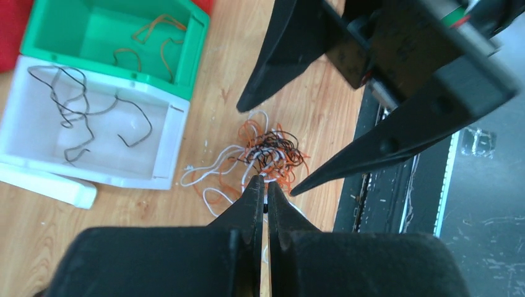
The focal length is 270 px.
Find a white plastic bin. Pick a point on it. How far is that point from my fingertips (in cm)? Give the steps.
Where the fingertips would meet: pixel (266, 184), depth ≈ 14.9 cm
White plastic bin: pixel (137, 167), depth ≈ 37.1 cm
Forward = object depth - fingertip depth = 37.1 - 14.9 = 22.2 cm
Right of the fingertips ≈ -18.0 cm
Down from the fingertips ≈ 0.4 cm
Distance = sqrt(forward^2 + right^2 + down^2) = sqrt(22.2^2 + (-18.0)^2 + 0.4^2) = 28.6 cm
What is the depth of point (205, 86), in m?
0.389
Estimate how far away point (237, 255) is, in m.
0.039
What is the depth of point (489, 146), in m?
0.423
